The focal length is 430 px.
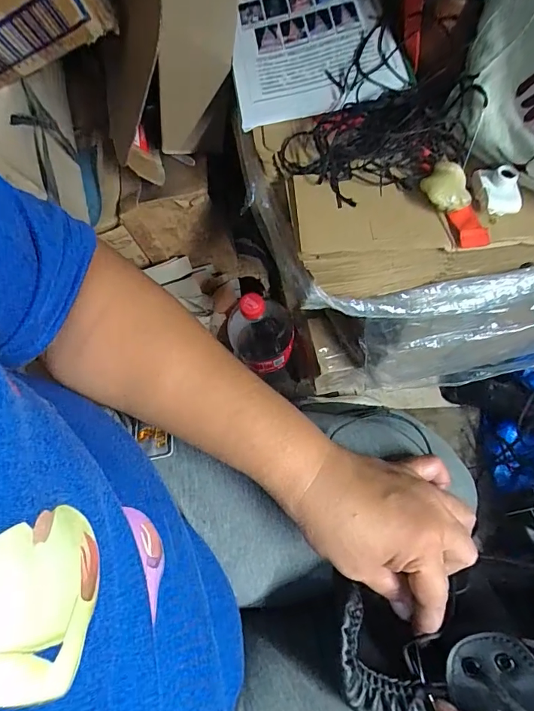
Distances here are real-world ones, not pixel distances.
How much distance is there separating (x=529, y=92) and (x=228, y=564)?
417 millimetres

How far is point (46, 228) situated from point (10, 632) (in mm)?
187

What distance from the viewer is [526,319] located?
39.8 cm

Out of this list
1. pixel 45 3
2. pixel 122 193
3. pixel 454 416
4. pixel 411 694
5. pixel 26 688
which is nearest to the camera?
pixel 26 688

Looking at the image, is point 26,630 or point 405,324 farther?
point 405,324

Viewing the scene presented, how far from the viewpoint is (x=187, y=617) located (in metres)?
0.194

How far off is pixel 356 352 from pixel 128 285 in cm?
35.9

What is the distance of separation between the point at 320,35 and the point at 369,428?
37.9 cm

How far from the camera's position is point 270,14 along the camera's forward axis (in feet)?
1.400

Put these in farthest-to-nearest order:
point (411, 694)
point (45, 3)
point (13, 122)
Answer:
point (13, 122) > point (45, 3) > point (411, 694)

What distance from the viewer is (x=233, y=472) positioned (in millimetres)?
306

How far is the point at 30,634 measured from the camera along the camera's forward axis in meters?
0.116

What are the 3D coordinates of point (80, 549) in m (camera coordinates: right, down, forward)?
(-0.063, 0.065, 0.143)

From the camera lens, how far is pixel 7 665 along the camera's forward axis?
0.109 m

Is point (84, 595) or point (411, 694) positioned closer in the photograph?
point (84, 595)

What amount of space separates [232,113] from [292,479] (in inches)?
14.68

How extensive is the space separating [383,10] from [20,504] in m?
0.508

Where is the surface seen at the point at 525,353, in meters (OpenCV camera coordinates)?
(0.352, -0.003, 0.580)

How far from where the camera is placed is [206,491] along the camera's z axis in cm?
30.2

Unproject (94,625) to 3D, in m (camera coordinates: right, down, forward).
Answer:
(-0.055, 0.087, 0.137)

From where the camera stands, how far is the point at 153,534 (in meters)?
0.204

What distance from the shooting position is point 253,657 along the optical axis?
11.45 inches

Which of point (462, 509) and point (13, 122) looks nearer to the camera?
point (462, 509)
